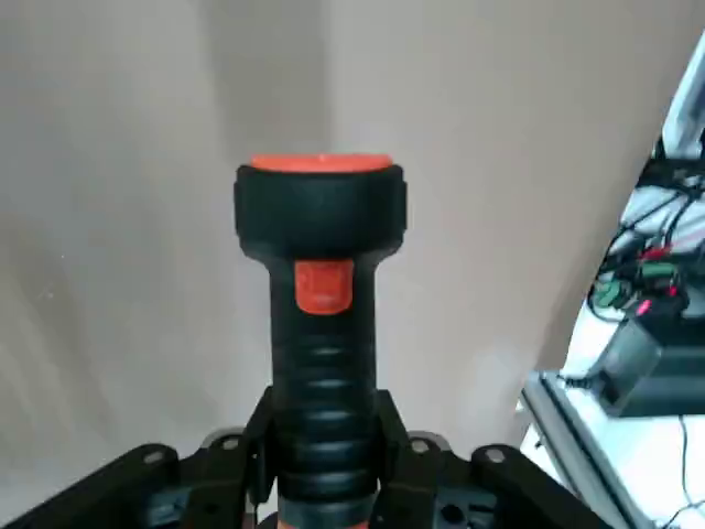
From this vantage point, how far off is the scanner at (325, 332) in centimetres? 11.8 centimeters or so.
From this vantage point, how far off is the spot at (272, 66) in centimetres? 28.4 centimeters or so.
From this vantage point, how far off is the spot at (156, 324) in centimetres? 38.9 centimeters or so.
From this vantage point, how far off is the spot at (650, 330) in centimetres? 39.2 centimeters or so.
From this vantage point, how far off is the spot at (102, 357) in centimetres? 40.1 centimeters or so.
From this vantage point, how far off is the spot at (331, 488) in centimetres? 12.0 centimeters or so.
